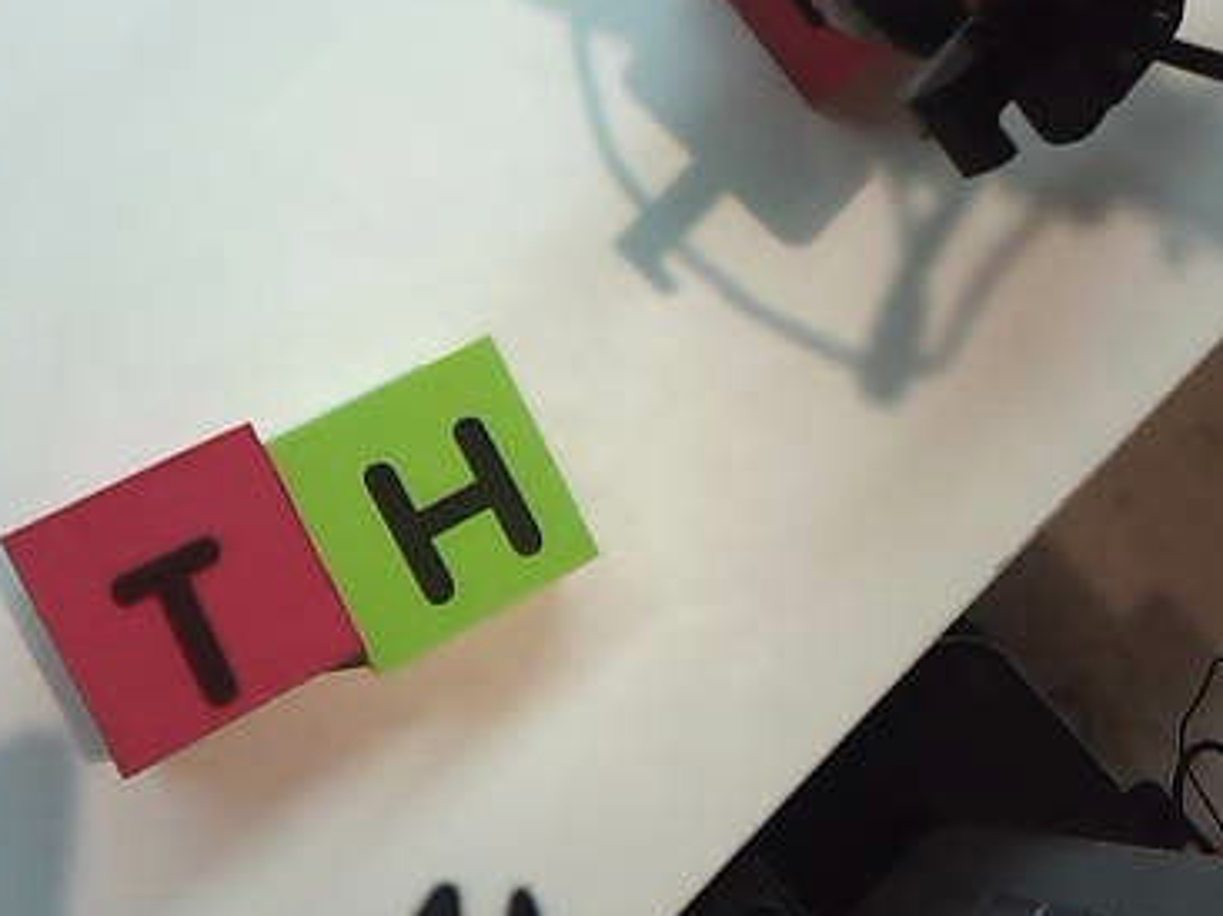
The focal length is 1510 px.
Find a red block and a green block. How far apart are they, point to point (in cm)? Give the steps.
Red block: at (178, 586), depth: about 29.1 cm
Green block: at (432, 496), depth: about 30.4 cm
Difference in the image plane: about 4.9 cm
Depth difference = 30.4 - 29.1 = 1.3 cm
Distance = sqrt(difference in the image plane^2 + depth difference^2) = sqrt(4.9^2 + 1.3^2) = 5.1 cm
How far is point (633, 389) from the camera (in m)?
0.37
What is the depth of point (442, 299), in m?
0.36
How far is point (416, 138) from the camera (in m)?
0.37
